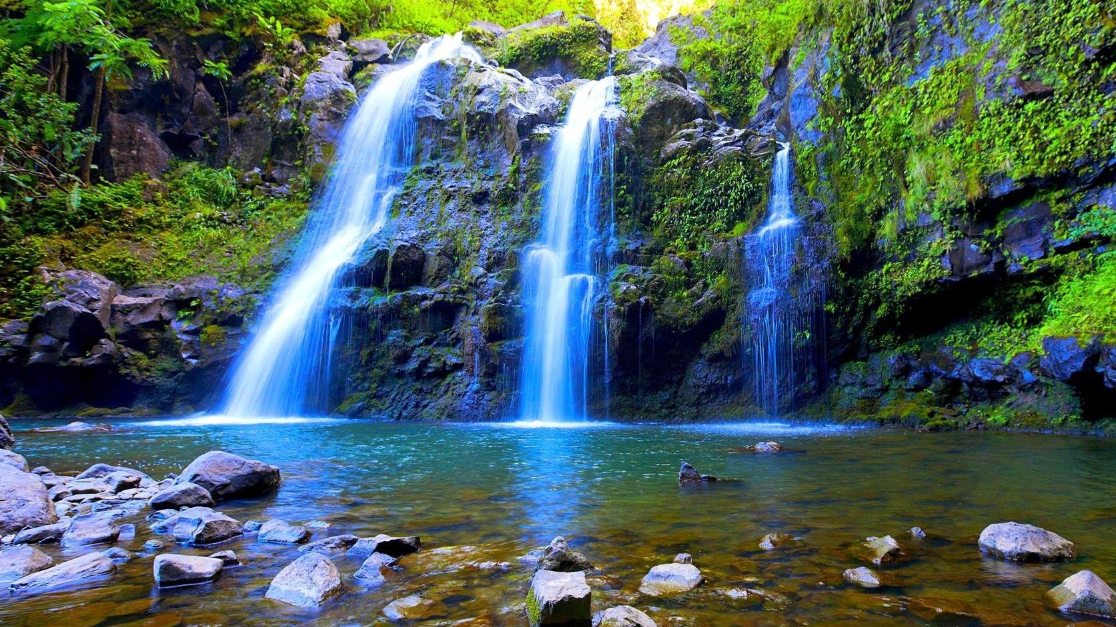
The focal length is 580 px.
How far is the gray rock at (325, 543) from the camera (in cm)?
370.1
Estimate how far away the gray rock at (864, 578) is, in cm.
307.4
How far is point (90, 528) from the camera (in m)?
3.934
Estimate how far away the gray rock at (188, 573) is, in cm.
308.4
